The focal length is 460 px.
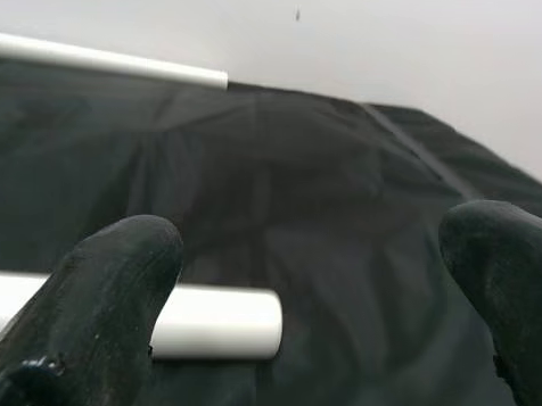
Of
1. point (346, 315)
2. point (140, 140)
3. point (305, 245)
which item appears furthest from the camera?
point (140, 140)

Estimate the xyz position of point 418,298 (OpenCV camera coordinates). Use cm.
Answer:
(7.5, 4.8, 23.9)

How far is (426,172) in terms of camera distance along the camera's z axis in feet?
1.427

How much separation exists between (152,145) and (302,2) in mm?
382

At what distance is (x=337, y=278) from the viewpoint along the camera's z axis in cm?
24.0

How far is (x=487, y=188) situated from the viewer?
0.425 metres

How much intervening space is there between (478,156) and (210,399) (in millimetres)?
455

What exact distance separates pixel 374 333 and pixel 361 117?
42.8 cm

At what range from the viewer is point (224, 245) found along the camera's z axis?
9.64 inches

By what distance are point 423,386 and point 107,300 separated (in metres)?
0.153

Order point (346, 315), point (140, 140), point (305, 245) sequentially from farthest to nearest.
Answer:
point (140, 140)
point (305, 245)
point (346, 315)

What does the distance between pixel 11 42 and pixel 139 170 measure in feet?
1.271

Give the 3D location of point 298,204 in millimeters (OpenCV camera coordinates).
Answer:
(18, 0, 310)

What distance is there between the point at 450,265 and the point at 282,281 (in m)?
0.137

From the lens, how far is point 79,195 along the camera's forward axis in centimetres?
25.8

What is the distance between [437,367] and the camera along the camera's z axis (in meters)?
0.193

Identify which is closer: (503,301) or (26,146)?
(503,301)

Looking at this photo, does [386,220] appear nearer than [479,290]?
No

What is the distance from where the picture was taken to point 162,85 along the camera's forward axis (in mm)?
546

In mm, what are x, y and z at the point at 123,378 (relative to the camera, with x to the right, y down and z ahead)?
(-21, 25, 68)

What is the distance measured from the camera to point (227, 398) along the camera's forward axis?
15.9 centimetres

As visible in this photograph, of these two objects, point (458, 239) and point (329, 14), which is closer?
point (458, 239)

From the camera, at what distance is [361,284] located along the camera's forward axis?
0.240 metres
